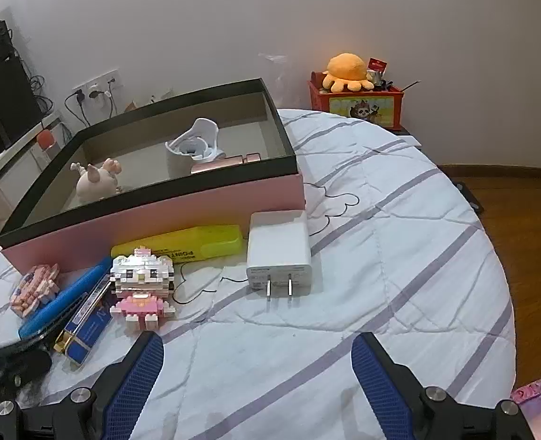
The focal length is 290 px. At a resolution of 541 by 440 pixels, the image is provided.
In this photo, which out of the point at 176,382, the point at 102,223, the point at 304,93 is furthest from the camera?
the point at 304,93

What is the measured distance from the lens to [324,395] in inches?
4.71

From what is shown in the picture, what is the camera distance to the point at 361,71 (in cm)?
93.2

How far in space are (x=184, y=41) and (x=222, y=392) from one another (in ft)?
3.956

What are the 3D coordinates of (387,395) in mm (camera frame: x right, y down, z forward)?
(38, 53, 73)

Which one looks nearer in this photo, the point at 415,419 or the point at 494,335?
the point at 415,419

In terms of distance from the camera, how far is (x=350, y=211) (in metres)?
0.220

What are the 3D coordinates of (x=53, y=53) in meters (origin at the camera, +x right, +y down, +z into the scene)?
(-0.938, -0.800, 0.867)

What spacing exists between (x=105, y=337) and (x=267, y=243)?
0.416 feet

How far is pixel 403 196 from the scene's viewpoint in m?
0.226

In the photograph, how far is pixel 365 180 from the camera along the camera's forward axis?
0.813 feet

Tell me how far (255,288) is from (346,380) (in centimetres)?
8.0

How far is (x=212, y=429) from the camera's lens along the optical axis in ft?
0.366

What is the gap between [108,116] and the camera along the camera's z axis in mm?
1113

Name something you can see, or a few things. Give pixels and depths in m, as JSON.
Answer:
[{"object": "white brick cat", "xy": [141, 282], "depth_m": 0.165}, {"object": "yellow marker", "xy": [186, 246], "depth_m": 0.195}, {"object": "orange plush", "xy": [346, 70], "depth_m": 0.922}, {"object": "white cup", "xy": [195, 145], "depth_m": 0.261}, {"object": "white charger", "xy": [280, 251], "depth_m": 0.174}]

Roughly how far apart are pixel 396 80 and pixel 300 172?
122.2 centimetres

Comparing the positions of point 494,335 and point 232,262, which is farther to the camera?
point 232,262

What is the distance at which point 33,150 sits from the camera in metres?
0.882
